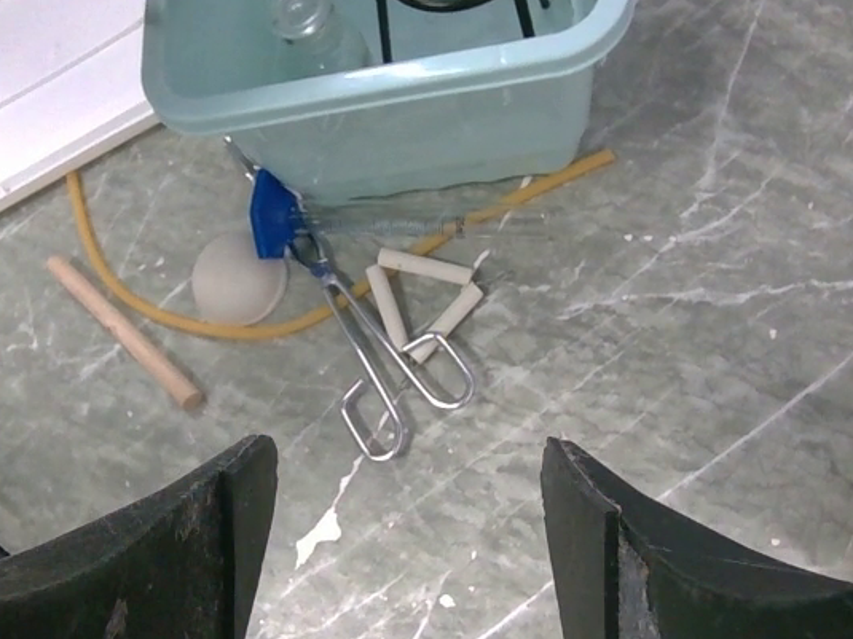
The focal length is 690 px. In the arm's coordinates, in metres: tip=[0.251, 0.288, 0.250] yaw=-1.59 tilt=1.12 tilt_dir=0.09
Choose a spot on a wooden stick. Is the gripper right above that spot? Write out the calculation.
Wooden stick: pixel (147, 354)
Where the gripper would land: (522, 506)
Error right in the image ≈ -0.230 m
Error up in the image ≈ 0.094 m
Image right, in the arm's axes = (cos(yaw), sin(yaw)) = (cos(-1.59), sin(-1.59)) = (-0.019, -1.000)
Image up, in the arm's axes = (-sin(yaw), cos(yaw)) = (1.000, -0.019)
Move = error right · image right + error up · image up = -0.230 · (-0.019, -1.000) + 0.094 · (1.000, -0.019) = (0.098, 0.228) m
Target = tip + move = (0.251, 0.288) + (0.098, 0.228) = (0.349, 0.516) m
Length of the move = √(0.098² + 0.228²) = 0.248 m
Lined up (within 0.02 m)? 0.248 ≥ 0.02, so no
